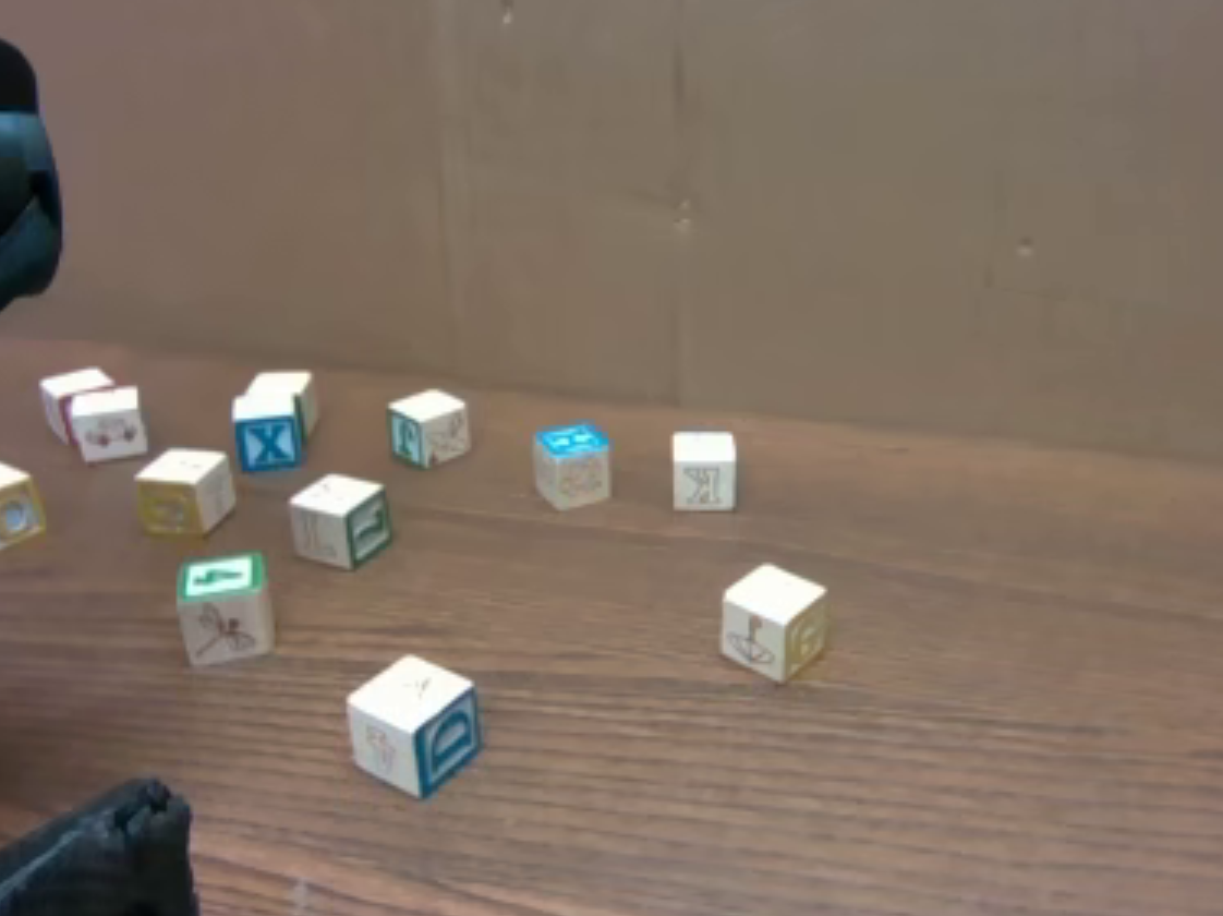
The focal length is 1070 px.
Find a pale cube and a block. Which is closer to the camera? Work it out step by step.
Pale cube: at (223, 600), depth ≈ 40.1 cm
Block: at (413, 718), depth ≈ 34.1 cm
Compare the depths: 34.1 < 40.1
Closer to the camera: block
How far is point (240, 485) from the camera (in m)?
0.54
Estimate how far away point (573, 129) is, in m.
0.60
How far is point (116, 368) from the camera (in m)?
0.69
